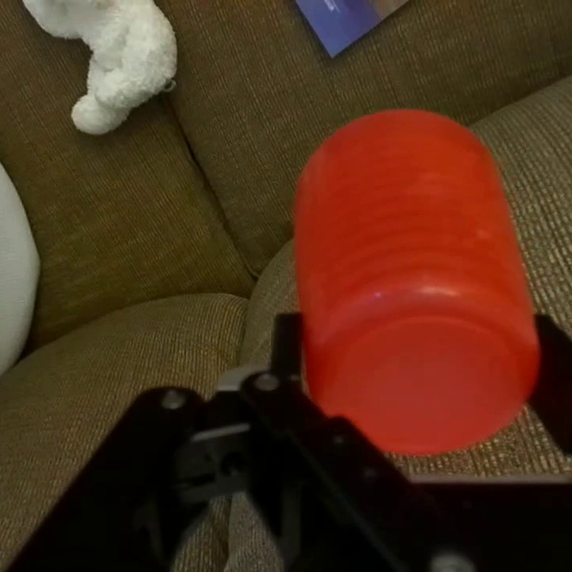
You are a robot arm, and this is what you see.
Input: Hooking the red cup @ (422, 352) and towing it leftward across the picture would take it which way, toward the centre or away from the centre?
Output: Toward the centre
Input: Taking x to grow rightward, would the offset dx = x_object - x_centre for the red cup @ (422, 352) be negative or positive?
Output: Positive
